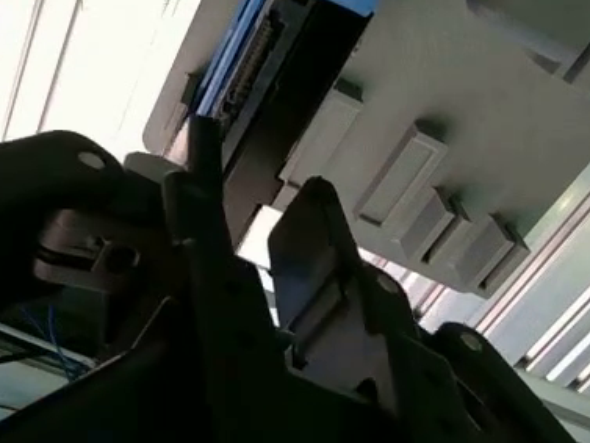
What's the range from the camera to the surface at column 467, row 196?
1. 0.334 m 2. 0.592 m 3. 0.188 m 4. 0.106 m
1
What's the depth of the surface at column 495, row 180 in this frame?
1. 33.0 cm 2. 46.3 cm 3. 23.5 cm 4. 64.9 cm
1
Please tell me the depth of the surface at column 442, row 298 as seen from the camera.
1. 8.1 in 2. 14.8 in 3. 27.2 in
2
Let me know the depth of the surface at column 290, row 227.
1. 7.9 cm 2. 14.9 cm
2
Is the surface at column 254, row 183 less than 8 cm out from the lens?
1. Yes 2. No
2
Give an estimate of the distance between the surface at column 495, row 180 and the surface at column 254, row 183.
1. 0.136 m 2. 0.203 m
2
